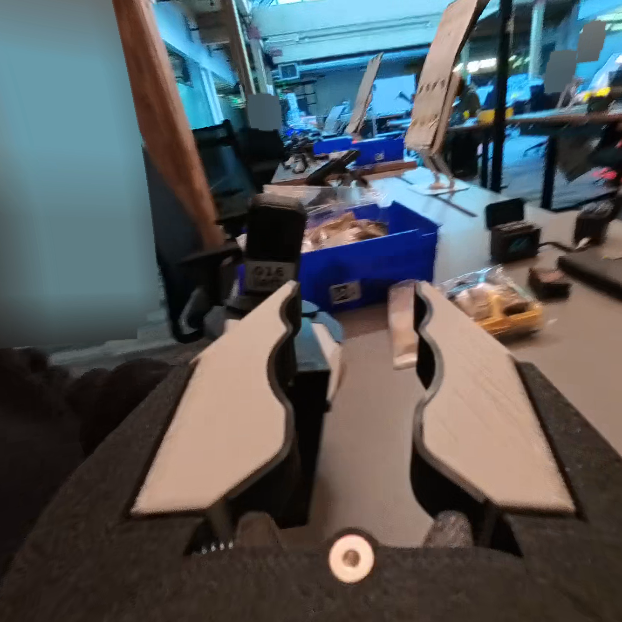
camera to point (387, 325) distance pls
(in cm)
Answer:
49.3 centimetres.
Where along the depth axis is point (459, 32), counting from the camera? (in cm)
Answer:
110.1 centimetres.
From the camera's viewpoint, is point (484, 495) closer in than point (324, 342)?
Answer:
Yes.
